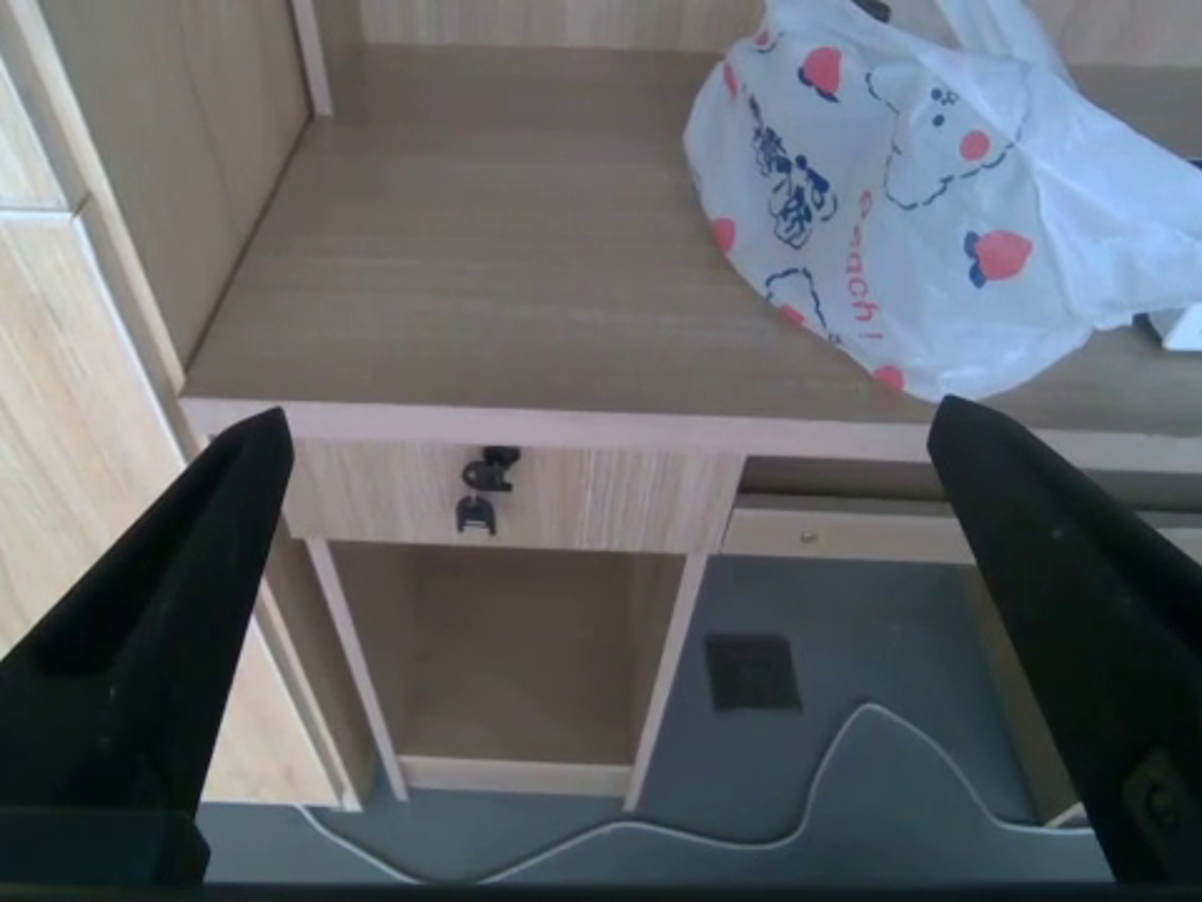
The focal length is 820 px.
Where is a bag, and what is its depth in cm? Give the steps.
Position in the image: (957, 221)
Edge pixels: (817, 334), (1063, 74)
Apparent size = √((1063 − 817)² + (334 − 74)²) = 358 px
Physical size ≈ 16.4 cm
Depth = focal length × physical size ÷ apparent size = 820 × 16.4 ÷ 358 = 37.6 cm
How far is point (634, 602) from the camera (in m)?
0.945
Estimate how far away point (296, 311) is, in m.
0.504
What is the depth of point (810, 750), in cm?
103.6
